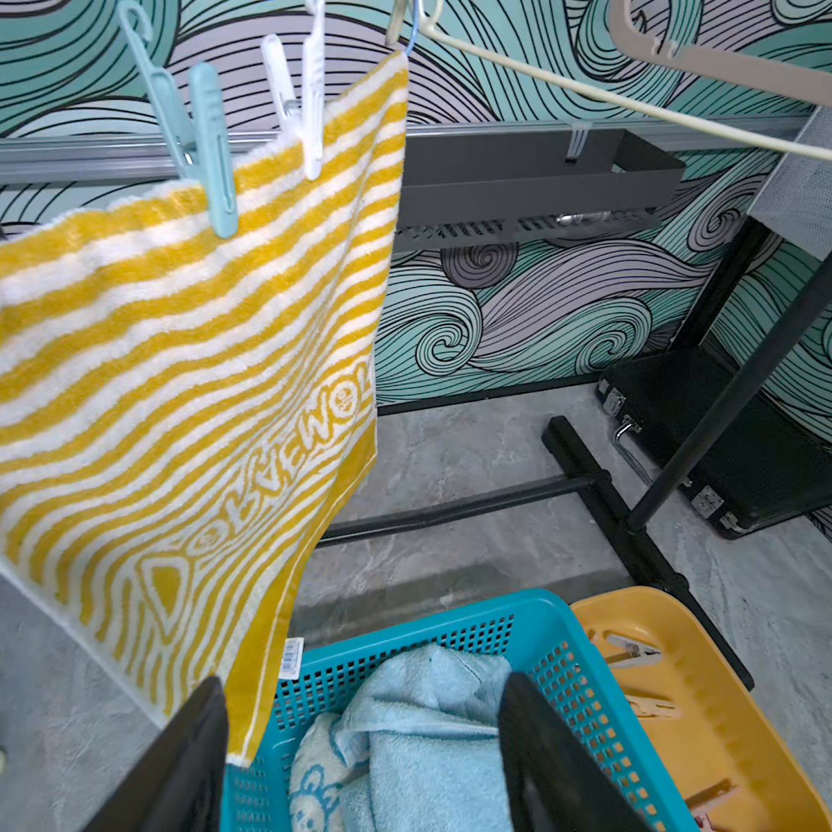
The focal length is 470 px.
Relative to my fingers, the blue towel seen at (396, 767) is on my right.
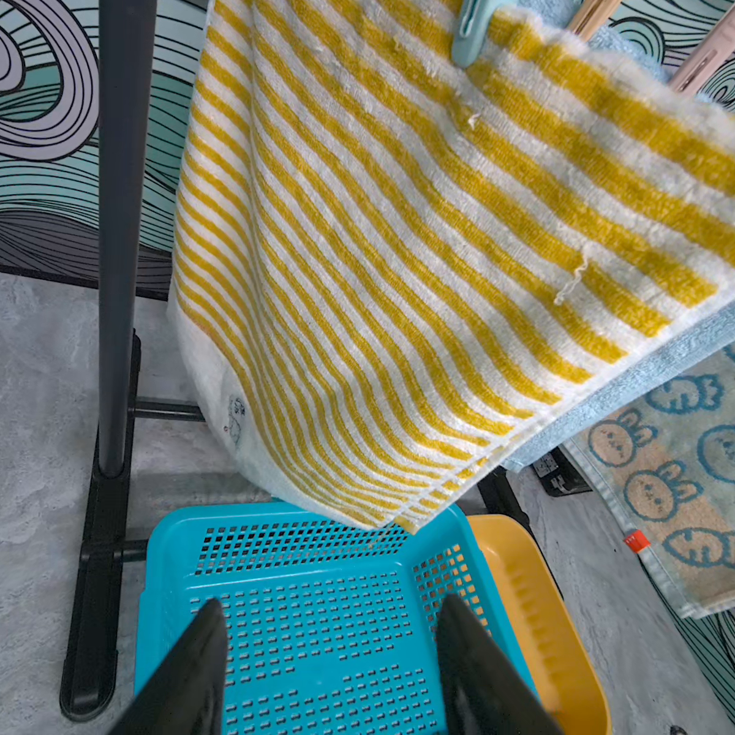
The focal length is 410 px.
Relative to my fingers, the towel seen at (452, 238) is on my right.
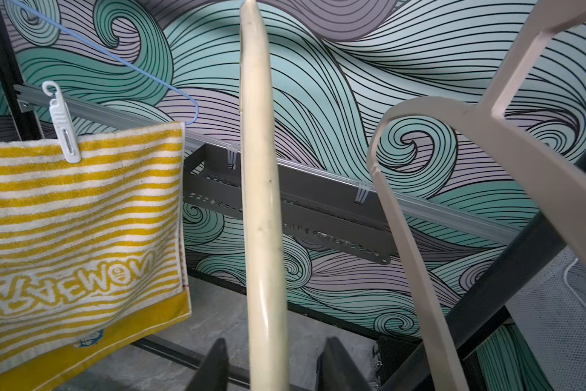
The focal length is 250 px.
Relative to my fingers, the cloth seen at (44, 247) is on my left.
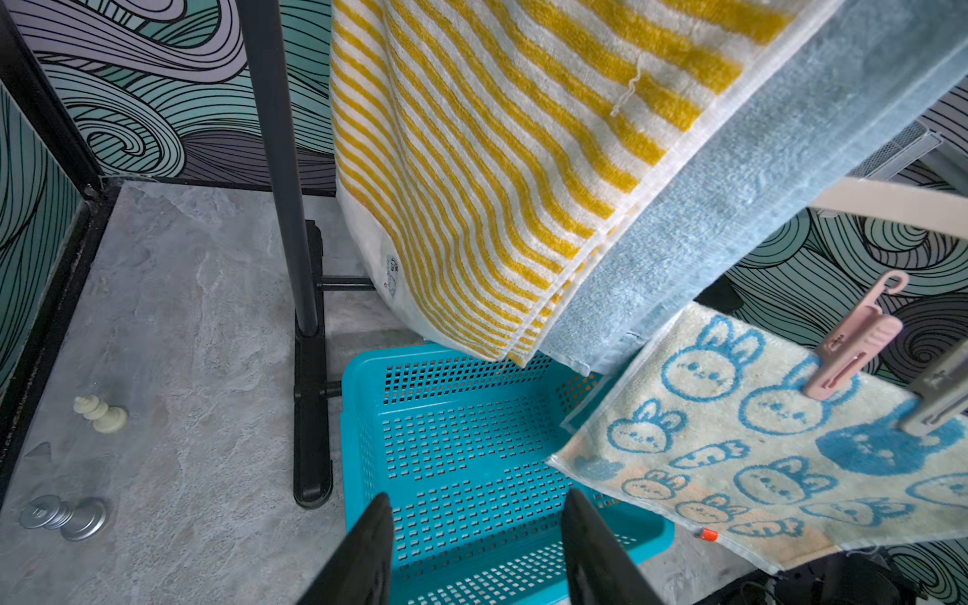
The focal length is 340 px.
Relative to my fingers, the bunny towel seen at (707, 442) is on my right.
